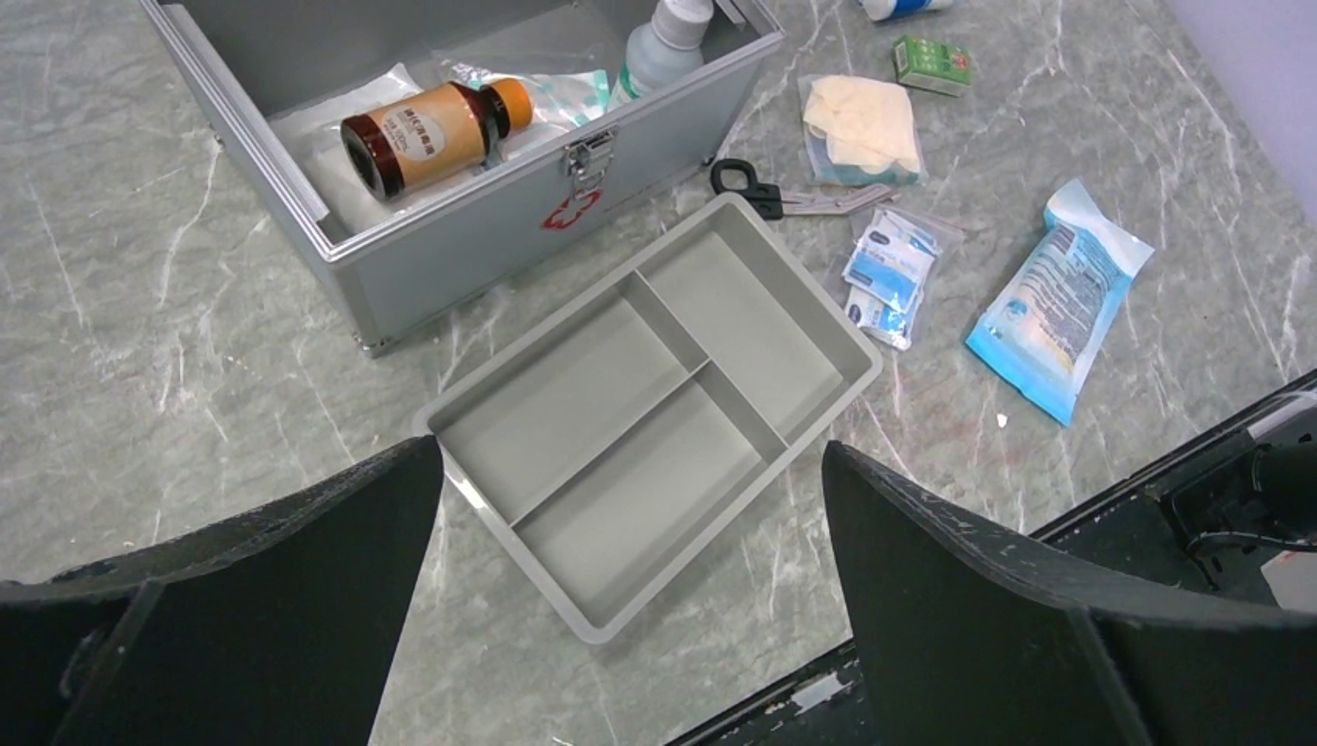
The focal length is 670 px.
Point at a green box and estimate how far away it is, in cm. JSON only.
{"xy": [935, 69], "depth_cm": 51.0}
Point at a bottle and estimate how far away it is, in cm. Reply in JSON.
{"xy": [427, 135], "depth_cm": 34.3}
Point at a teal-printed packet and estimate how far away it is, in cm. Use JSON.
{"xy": [1039, 330], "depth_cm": 47.1}
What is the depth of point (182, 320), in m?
0.341
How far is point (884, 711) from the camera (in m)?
0.110
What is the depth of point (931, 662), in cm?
9.1
